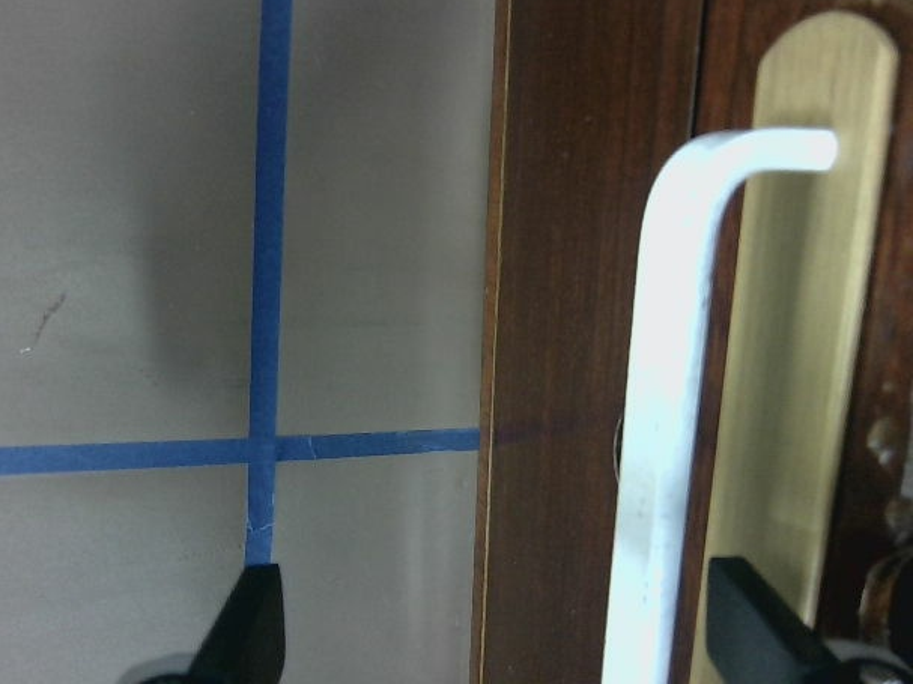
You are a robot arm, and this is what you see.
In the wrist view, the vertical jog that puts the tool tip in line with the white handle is 8.5 centimeters up.
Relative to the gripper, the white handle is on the right.
